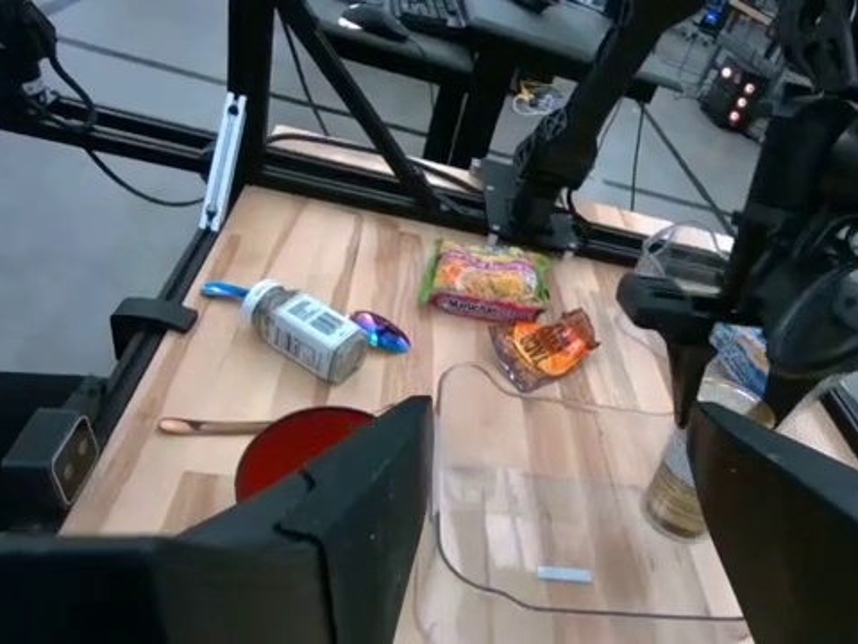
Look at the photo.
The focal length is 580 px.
how far is the jar at pixel column 676, row 480 off the gripper centerline, left or right? In meters, please. Format: JSON Positive means right.
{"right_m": 0.105}
Tell me how far into the scene the jar at pixel column 676, row 480 sits, measured from the camera. In meters, please. Format: JSON
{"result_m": 0.405}
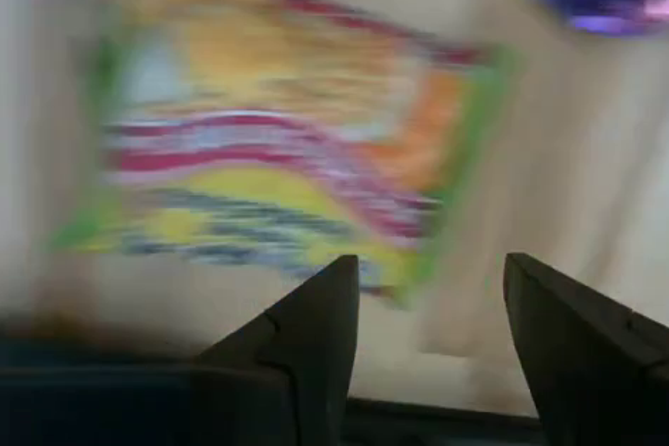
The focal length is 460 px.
how far is the green-edged noodle packet at pixel column 281, row 149 off the gripper centerline, left or right? In meters, please. Format: JSON Count right as positive.
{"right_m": -0.047}
Tell me how far into the scene the green-edged noodle packet at pixel column 281, row 149 sits, measured from the camera. In meters, please. Format: JSON
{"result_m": 0.146}
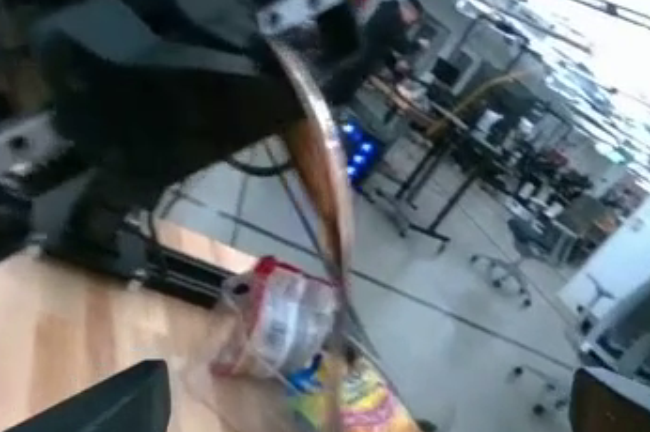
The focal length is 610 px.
how far is the thin copper-coloured spoon at pixel column 324, row 153 off the gripper centerline, left or right? In meters, please. Format: JSON Count right as positive.
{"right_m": -0.009}
Tell me how far into the scene the thin copper-coloured spoon at pixel column 324, row 153 sits, measured from the camera. In meters, please. Format: JSON
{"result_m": 0.148}
